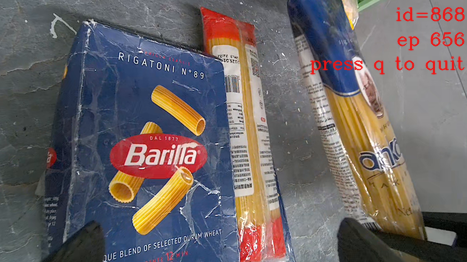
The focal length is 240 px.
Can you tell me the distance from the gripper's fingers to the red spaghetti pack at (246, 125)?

Approx. 184 mm.

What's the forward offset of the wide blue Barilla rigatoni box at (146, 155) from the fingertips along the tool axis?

Approx. 97 mm.

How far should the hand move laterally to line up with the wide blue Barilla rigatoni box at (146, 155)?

Left: 60 mm.

